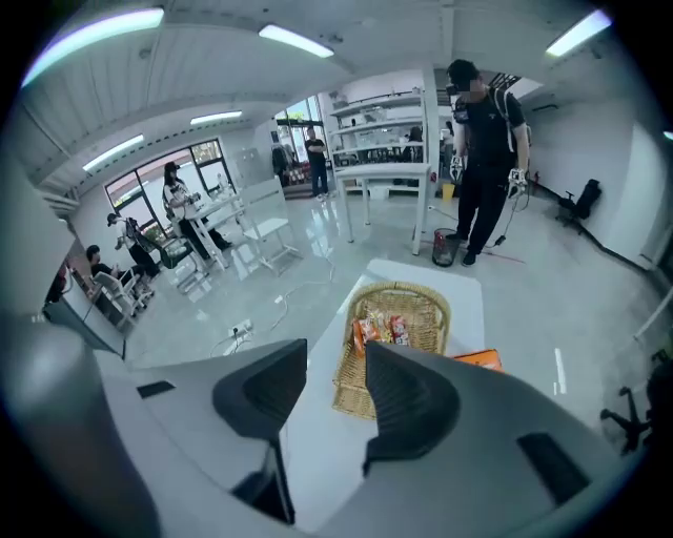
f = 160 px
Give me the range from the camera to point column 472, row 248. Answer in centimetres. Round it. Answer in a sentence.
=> It's 112cm away.
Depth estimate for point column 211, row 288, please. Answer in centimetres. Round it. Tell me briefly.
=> Roughly 158cm.
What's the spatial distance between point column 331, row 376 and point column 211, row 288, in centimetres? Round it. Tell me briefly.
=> 189cm or so.
